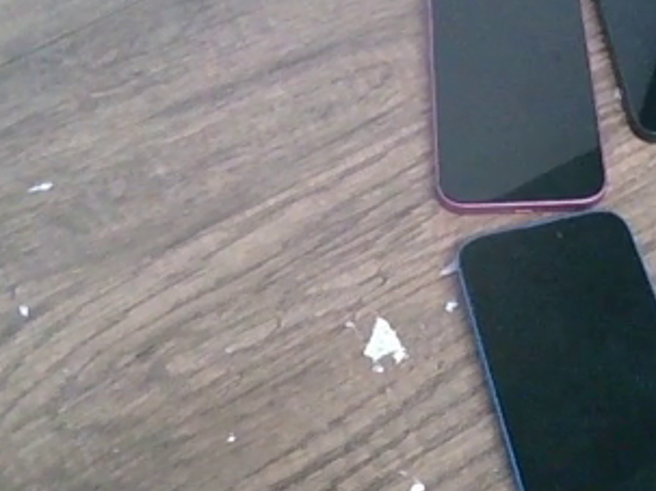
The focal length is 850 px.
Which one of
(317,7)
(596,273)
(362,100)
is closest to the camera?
(596,273)

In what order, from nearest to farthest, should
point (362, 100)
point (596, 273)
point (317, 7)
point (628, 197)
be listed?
point (596, 273) < point (628, 197) < point (362, 100) < point (317, 7)

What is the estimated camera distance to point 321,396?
0.320m

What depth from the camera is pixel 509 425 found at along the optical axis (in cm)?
29.8

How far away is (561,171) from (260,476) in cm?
17.2

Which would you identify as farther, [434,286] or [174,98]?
[174,98]

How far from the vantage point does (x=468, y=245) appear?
333mm

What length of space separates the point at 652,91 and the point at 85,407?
270 mm

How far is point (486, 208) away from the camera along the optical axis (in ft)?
1.138

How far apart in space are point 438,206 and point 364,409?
0.306 feet

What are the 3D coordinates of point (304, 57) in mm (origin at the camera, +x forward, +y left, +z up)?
(404, 10, 88)

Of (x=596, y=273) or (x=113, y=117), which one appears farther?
(x=113, y=117)

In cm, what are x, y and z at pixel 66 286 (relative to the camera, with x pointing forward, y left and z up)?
(35.7, 10.6, -1.7)

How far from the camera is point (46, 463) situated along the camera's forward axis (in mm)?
320

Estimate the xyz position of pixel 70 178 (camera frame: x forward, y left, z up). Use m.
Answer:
(0.384, 0.111, 0.029)

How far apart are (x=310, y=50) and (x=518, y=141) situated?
11.2 cm

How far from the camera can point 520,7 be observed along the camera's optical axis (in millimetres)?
393

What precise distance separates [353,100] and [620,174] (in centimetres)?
12.3

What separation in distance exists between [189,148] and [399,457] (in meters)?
0.168

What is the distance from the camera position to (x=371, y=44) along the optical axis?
404 millimetres

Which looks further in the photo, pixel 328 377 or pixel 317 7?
pixel 317 7

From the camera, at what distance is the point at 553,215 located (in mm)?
346

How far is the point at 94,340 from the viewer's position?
343 mm
